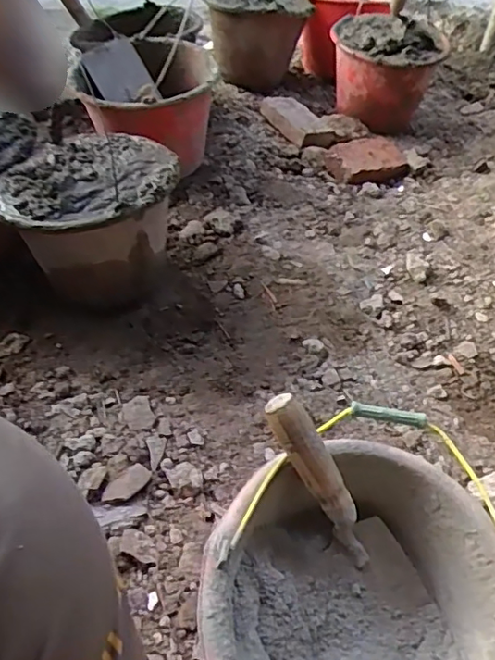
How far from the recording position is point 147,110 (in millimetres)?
1028

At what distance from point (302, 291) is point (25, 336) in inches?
18.60

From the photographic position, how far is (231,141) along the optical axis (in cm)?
132.3

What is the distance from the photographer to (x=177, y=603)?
0.648m

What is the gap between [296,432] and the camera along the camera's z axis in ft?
1.683

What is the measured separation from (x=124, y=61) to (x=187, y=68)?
0.130 meters

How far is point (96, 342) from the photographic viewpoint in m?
0.906

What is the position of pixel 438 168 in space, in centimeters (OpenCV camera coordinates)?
(45.7, -38.6, 136.4)

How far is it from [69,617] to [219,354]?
675 millimetres

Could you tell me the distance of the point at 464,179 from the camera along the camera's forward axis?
1.315 metres

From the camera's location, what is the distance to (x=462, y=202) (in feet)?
3.991

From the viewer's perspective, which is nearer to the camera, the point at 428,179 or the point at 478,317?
the point at 478,317

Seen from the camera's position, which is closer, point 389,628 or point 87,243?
point 389,628

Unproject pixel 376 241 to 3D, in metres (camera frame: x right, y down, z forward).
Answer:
(0.250, -0.173, 1.109)

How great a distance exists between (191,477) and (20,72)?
954 mm

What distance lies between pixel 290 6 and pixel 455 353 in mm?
1061

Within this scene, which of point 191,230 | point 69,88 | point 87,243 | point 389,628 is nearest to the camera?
point 389,628

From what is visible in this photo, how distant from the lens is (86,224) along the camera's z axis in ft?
2.601

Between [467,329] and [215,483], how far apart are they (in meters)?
0.498

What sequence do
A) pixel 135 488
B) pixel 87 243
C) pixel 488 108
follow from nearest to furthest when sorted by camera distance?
pixel 135 488 → pixel 87 243 → pixel 488 108

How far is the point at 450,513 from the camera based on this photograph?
55.7 centimetres

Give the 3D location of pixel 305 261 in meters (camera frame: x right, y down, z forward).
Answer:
(0.108, -0.127, 1.058)

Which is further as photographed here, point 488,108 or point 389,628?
point 488,108
